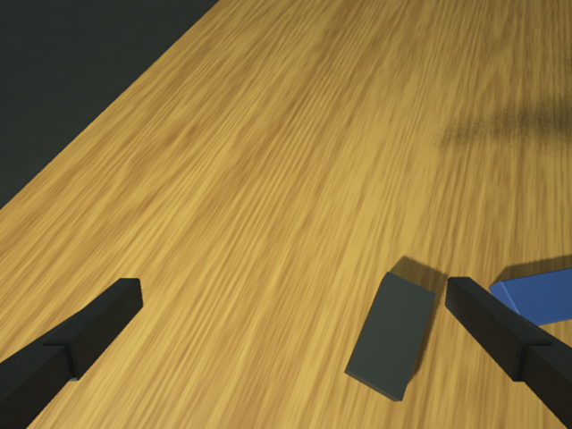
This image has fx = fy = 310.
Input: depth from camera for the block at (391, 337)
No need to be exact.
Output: 255 millimeters.
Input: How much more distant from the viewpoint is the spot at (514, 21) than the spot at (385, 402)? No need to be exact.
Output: 275 millimeters.
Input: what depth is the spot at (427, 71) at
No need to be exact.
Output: 465 millimeters.
